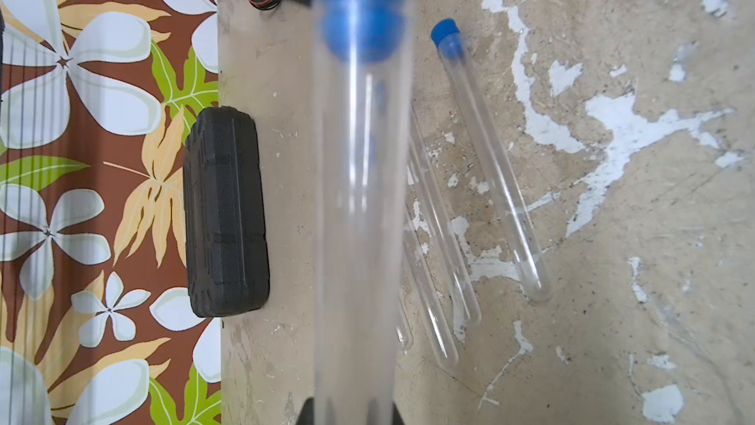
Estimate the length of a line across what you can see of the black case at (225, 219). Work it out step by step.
True span ≈ 24.0 cm
Edge pixels: (220, 107), (230, 314)
Span in the image = √((230 − 220)² + (314 − 107)²) = 207 px
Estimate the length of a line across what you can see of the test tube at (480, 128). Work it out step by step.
True span ≈ 16.3 cm
Edge pixels: (441, 21), (543, 301)
Span in the image = √((543 − 441)² + (301 − 21)²) = 298 px
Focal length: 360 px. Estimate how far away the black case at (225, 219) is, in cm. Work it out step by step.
Depth = focal length × true span / span in the image = 360 × 24.0 / 207 = 41.7 cm
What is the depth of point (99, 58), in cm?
55.2
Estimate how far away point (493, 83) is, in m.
0.210
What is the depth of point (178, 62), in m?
0.620
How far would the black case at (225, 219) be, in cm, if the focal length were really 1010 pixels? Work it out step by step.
Depth = focal length × true span / span in the image = 1010 × 24.0 / 207 = 117.1 cm
